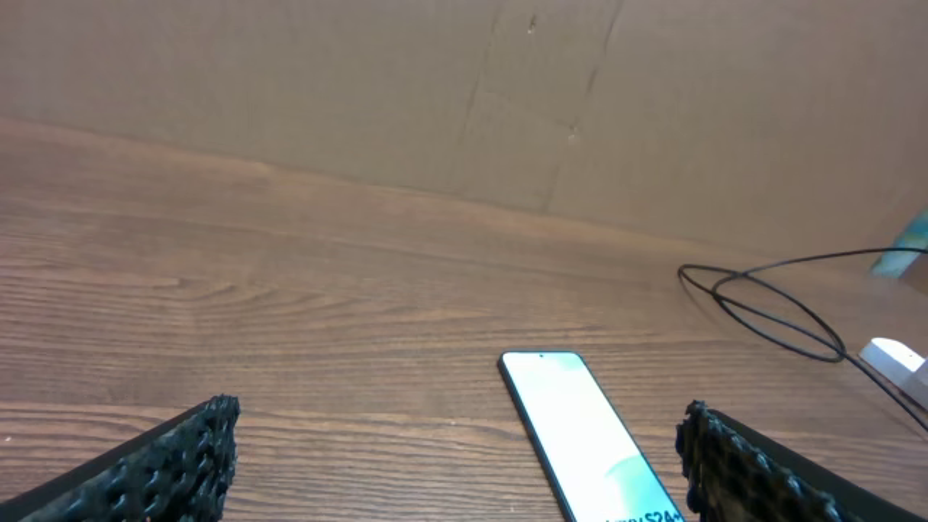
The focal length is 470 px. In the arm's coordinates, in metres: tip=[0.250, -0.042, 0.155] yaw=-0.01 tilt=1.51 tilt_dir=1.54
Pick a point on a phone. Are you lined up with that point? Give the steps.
Phone: pixel (606, 486)
Spot straight below the gripper: below the image
Offset right in the image ≈ 0.137 m
Offset up in the image ≈ 0.116 m
Image right, in the arm's axes = (cos(yaw), sin(yaw)) = (cos(-0.01), sin(-0.01)) = (1.000, -0.010)
Image up, in the arm's axes = (-sin(yaw), cos(yaw)) = (0.010, 1.000)
Move = offset right × image right + offset up × image up = 0.137 × (1.000, -0.010) + 0.116 × (0.010, 1.000) = (0.138, 0.115) m
Target = tip + move = (0.250, -0.042) + (0.138, 0.115) = (0.388, 0.073) m
Length of the move = √(0.138² + 0.115²) = 0.180 m
Lined up (within 0.02 m)? 0.180 ≥ 0.02, so no
